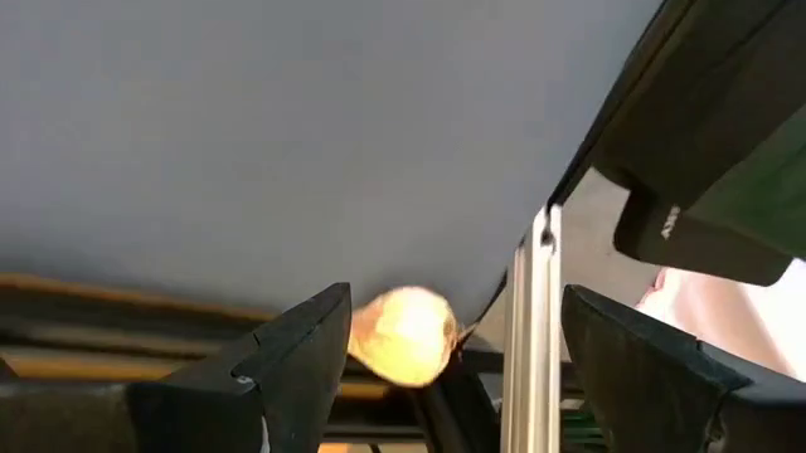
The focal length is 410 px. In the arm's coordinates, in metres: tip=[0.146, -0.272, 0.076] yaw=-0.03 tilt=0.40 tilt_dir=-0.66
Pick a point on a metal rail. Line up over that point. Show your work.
Metal rail: at (542, 329)
Going straight down, the gripper lands at: (367, 175)
Gap right in the picture ≈ 0.071 m
Gap up in the picture ≈ -0.073 m
Picture right, in the arm's axes = (cos(yaw), sin(yaw)) = (cos(-0.03), sin(-0.03)) = (1.000, -0.030)
Picture up, in the arm's axes = (-sin(yaw), cos(yaw)) = (0.030, 1.000)
Move = gap right × picture right + gap up × picture up = 0.071 × (1.000, -0.030) + (-0.073) × (0.030, 1.000) = (0.069, -0.075) m
Goal = tip + move = (0.146, -0.272) + (0.069, -0.075) = (0.215, -0.347) m
Distance to move = √(0.069² + (-0.075)²) = 0.102 m
Lined up before the move (within 0.02 m)? 0.102 ≥ 0.02, so no
